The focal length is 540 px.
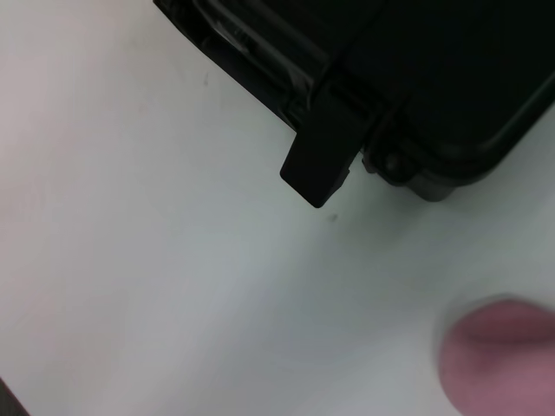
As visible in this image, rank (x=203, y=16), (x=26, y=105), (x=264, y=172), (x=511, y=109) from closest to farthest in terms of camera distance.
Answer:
(x=511, y=109) < (x=203, y=16) < (x=264, y=172) < (x=26, y=105)

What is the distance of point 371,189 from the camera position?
0.306 meters

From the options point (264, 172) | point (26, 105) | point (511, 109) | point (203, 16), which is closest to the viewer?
point (511, 109)

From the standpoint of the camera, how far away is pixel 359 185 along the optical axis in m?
0.308

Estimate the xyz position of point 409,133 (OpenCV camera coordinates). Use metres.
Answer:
(0.054, -0.026, 0.200)

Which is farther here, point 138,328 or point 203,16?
point 138,328

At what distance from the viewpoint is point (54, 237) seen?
34.6cm

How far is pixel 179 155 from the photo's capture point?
0.333 meters

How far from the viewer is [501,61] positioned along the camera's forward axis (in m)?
0.191

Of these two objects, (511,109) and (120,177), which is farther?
(120,177)

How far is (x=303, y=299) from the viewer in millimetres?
308

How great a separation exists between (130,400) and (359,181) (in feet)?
0.621

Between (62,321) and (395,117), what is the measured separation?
0.248 meters

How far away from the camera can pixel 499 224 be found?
0.954ft

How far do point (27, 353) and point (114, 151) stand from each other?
0.139m

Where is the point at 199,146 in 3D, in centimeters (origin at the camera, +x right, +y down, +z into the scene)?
(-4.0, -3.4, 33.0)

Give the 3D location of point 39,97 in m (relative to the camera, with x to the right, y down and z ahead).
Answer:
(-0.149, -0.070, 0.362)

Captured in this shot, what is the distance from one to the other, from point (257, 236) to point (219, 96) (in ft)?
0.293

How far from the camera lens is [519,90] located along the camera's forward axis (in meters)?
0.191

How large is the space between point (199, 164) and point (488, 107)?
182 mm

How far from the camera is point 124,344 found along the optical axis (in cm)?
32.9

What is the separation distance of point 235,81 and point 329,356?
17.1 cm

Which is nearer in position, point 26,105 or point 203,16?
point 203,16
